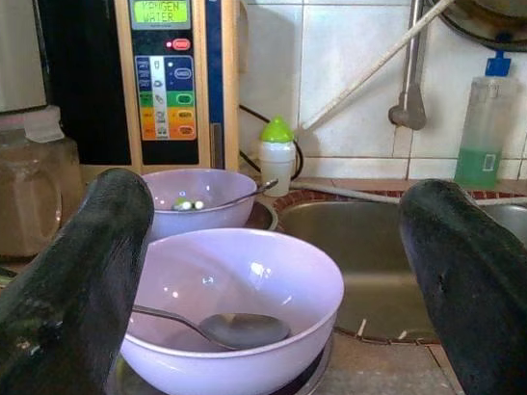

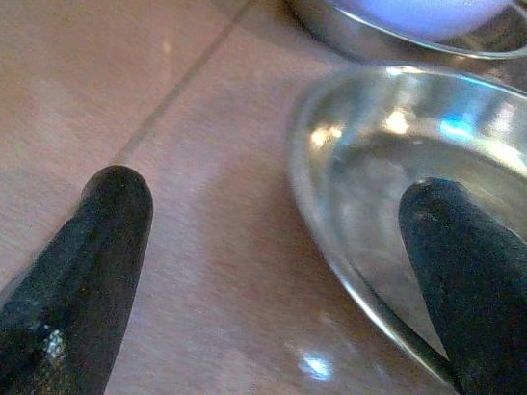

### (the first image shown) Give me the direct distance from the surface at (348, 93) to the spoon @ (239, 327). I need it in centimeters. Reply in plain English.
Somewhere around 44.7 cm.

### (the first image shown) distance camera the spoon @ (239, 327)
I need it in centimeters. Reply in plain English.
25.7 cm, roughly.

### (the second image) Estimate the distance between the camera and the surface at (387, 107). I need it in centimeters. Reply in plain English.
Around 17.1 cm.

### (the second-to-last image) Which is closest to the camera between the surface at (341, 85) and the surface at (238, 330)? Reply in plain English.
Going with the surface at (238, 330).

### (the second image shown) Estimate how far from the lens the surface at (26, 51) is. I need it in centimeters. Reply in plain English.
Maybe 16.8 cm.

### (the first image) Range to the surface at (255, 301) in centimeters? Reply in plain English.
I'd say 28.1 cm.

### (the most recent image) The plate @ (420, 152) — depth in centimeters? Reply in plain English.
Close to 17.2 cm.

